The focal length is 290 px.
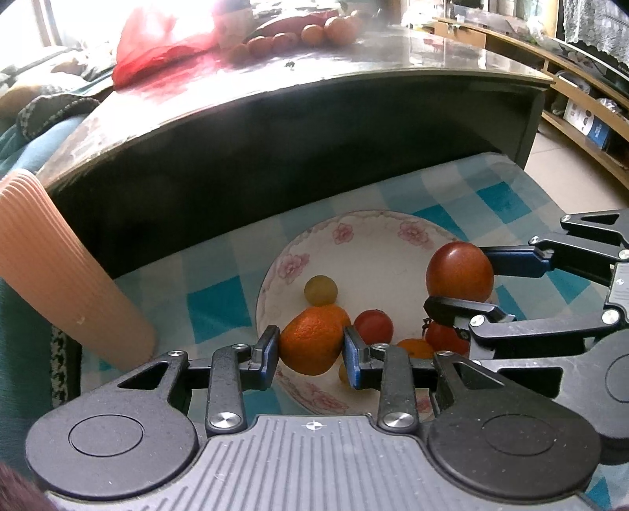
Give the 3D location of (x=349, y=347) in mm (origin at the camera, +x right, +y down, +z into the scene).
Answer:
(16, 36, 127)

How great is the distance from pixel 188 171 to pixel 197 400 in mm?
187

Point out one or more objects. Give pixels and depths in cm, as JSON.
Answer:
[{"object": "mandarin", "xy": [312, 340], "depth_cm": 13.6}]

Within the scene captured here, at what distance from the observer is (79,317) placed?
0.145 m

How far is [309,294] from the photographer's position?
22.4cm

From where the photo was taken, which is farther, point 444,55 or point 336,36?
point 336,36

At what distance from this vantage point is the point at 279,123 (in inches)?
8.63

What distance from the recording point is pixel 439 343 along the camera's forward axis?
0.185 metres

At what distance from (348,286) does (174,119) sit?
192 mm

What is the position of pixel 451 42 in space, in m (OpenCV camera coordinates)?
(0.230, -0.371, 0.342)

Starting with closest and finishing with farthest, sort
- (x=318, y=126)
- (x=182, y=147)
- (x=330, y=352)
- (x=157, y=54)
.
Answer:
(x=330, y=352) → (x=182, y=147) → (x=318, y=126) → (x=157, y=54)

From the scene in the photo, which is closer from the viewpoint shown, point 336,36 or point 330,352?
point 330,352

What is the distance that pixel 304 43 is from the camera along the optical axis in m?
0.307

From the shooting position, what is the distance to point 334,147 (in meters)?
0.259

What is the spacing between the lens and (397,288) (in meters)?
0.236

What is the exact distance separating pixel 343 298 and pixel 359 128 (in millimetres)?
156

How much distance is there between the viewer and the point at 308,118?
22.5cm

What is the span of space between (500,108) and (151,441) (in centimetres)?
42.1
